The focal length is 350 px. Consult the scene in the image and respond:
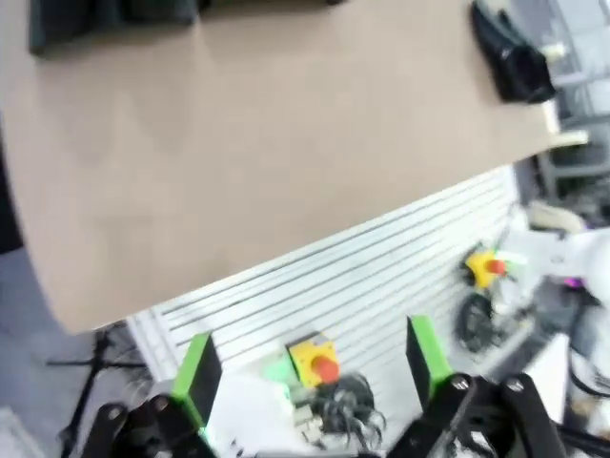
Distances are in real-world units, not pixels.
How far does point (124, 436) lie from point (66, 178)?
375 millimetres

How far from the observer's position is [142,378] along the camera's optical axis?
116.0cm

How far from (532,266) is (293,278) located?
2.081 feet

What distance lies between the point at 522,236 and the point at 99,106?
98.1cm

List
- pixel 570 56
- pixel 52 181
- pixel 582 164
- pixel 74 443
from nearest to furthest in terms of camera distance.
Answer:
pixel 52 181
pixel 74 443
pixel 582 164
pixel 570 56

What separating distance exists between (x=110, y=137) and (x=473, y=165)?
2.099 ft

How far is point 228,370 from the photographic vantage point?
58.4 cm

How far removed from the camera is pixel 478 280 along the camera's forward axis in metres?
0.78

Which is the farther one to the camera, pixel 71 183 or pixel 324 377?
pixel 324 377

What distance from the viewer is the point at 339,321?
678 millimetres

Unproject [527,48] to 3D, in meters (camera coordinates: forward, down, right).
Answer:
(0.582, -0.423, 0.497)

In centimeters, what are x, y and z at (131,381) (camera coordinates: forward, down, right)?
(114.1, 56.4, -68.4)

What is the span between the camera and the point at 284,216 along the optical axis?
1.549ft

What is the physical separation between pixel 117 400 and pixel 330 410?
3.222 feet

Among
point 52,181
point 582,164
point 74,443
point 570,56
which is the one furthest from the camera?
point 570,56

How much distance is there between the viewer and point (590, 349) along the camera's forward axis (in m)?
1.73

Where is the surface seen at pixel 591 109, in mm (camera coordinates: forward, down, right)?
(1851, -965, 2167)

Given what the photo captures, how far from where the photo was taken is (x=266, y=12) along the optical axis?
0.44 meters

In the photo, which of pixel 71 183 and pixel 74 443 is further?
pixel 74 443

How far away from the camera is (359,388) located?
686mm

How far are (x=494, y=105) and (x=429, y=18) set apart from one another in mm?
247

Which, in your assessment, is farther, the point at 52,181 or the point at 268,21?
the point at 268,21

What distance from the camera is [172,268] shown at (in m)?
0.41
